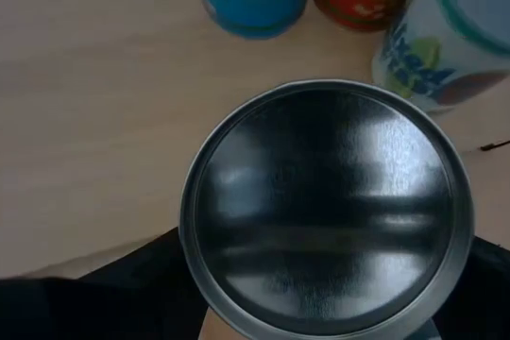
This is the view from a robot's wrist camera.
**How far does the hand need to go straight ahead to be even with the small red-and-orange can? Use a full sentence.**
Ignoring sideways offset, the small red-and-orange can is ahead of the fingertips along the tool axis by 0.104 m.

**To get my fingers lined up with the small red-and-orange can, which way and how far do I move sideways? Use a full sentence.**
Relative to the jaws, the side-to-side position of the small red-and-orange can is 0.035 m to the right.

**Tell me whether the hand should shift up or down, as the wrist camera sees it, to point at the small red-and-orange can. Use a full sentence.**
To be aimed dead at the small red-and-orange can, I should move in my camera view up.

